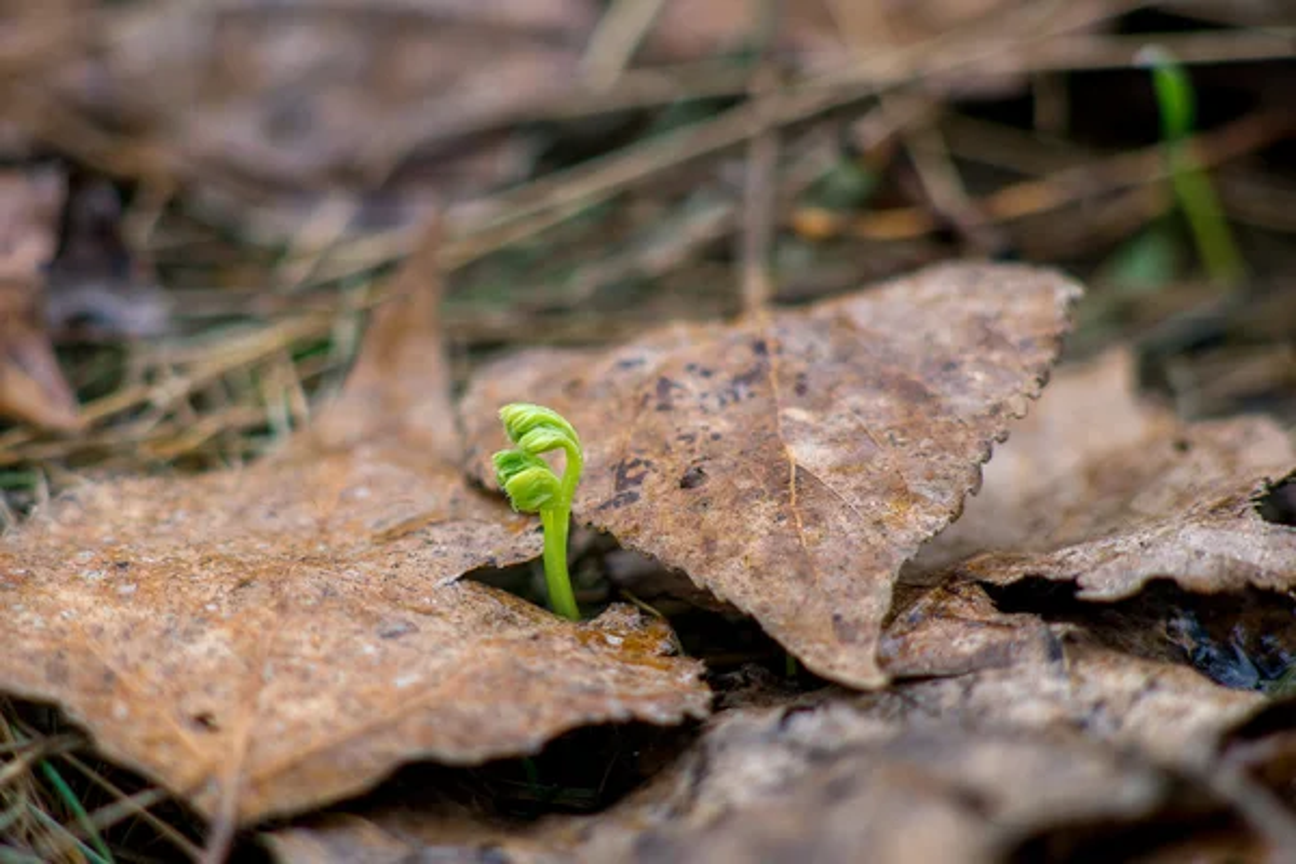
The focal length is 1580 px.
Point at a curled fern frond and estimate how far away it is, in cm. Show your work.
Location: (543, 487)
Edge pixels: (528, 405), (567, 616)
Apparent size = √((567 - 528)² + (616 - 405)²) = 215 px
Physical size ≈ 1.9 cm
Distance = focal length × physical size / apparent size = 1580 × 1.9 / 215 = 14.0 cm
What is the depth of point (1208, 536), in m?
0.138
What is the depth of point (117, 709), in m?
0.125
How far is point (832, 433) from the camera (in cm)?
14.7
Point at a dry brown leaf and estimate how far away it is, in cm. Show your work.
Location: (800, 439)
Edge pixels: (476, 469), (1046, 374)
Apparent size = √((1046 - 476)² + (469 - 374)²) = 578 px
Physical size ≈ 5.4 cm
Distance = focal length × physical size / apparent size = 1580 × 5.4 / 578 = 14.8 cm
